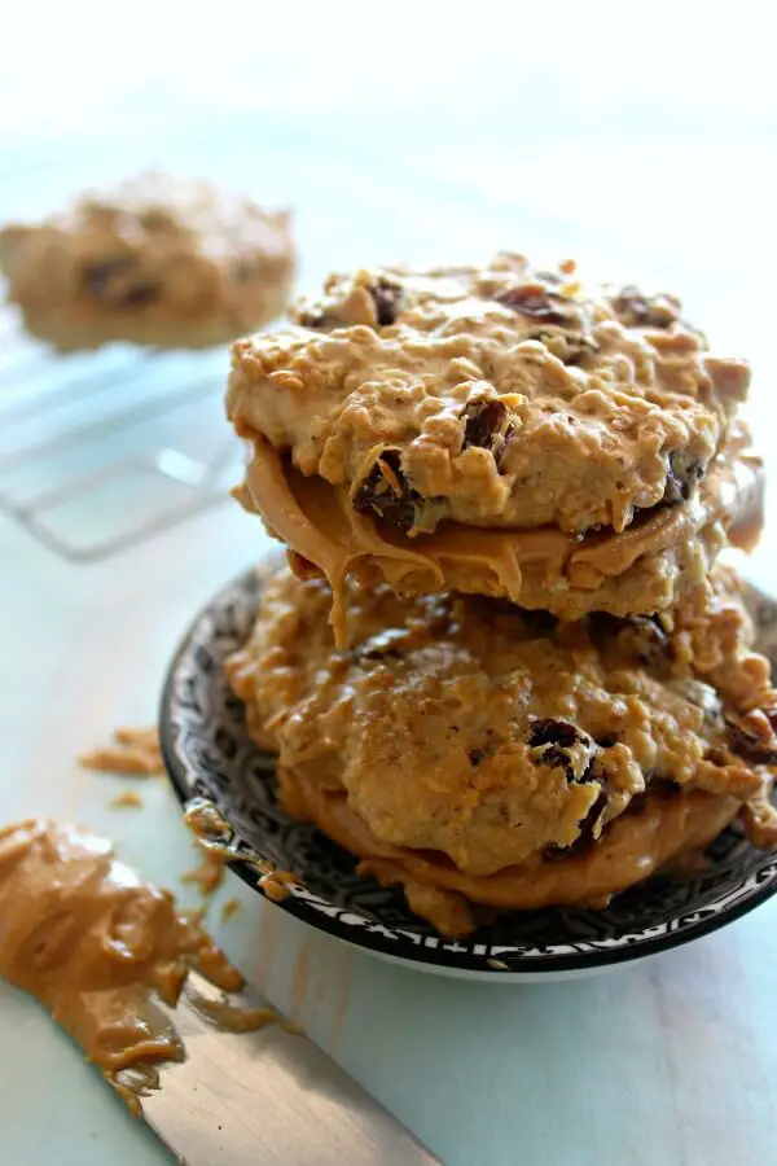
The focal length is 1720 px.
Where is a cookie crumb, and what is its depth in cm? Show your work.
Position in the image: (127, 754)
Opposite edges: (79, 761), (161, 749)
Span in pixels = √((161 − 79)² + (761 − 749)²) = 83 px
Physical span ≈ 1.5 cm
Distance = focal length × physical span / span in pixels = 1720 × 1.5 / 83 = 31.1 cm
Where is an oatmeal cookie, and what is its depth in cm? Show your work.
Position in the image: (506, 551)
Opposite edges: (242, 504), (747, 543)
Span in pixels = √((747 − 242)² + (543 − 504)²) = 507 px
Physical span ≈ 6.8 cm
Distance = focal length × physical span / span in pixels = 1720 × 6.8 / 507 = 23.1 cm
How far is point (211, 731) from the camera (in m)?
0.274
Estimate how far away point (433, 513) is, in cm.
22.3
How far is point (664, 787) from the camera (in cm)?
24.6
